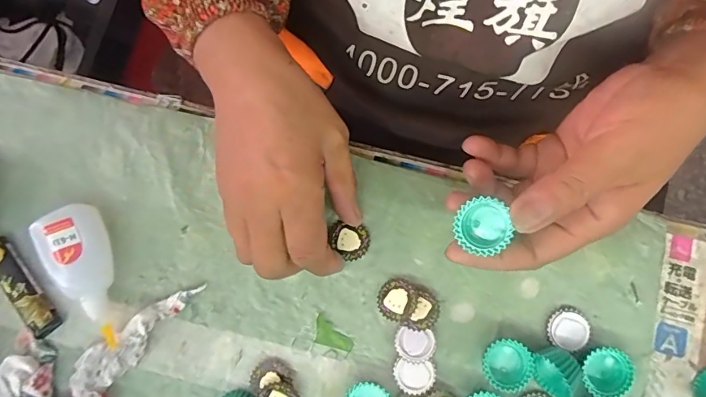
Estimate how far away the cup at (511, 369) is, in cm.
29.9
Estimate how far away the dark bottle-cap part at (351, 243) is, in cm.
32.0
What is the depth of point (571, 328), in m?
0.30
